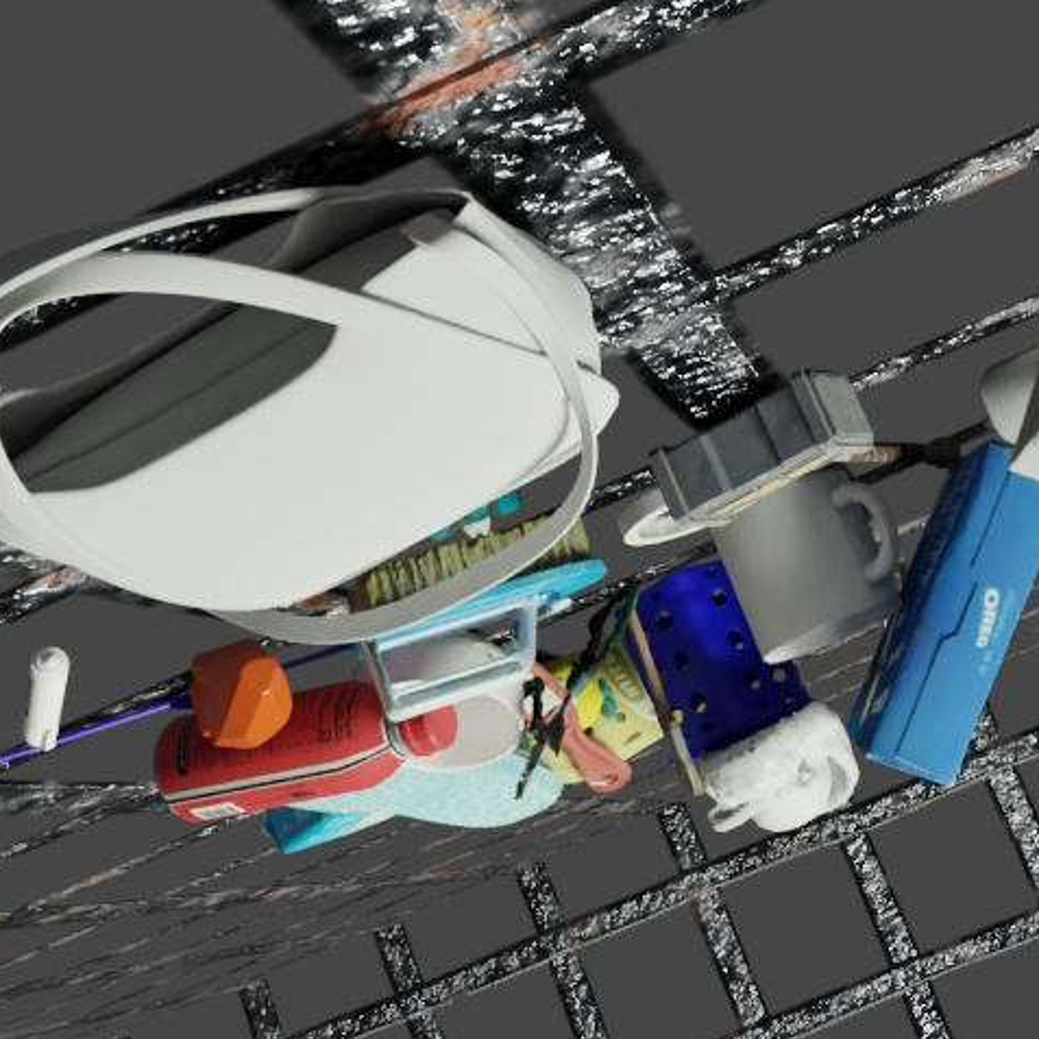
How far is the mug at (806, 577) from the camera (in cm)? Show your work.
Endpoints: (736, 596), (896, 531)
True span ≈ 10.5 cm
Span in pixels = √((896 - 736)² + (596 - 531)²) = 173 px
Focal length ≈ 2000 px
Depth = focal length · true span / span in pixels = 2000 · 10.5 / 173 = 121.4 cm
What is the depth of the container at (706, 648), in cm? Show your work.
Endpoints: (666, 572), (749, 738)
True span ≈ 12.5 cm
Span in pixels = √((749 - 666)² + (738 - 572)²) = 186 px
Depth = focal length · true span / span in pixels = 2000 · 12.5 / 186 = 134.4 cm
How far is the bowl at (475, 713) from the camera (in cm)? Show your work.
Endpoints: (393, 673), (523, 675)
True span ≈ 7.7 cm
Span in pixels = √((523 - 393)² + (675 - 673)²) = 130 px
Depth = focal length · true span / span in pixels = 2000 · 7.7 / 130 = 118.5 cm
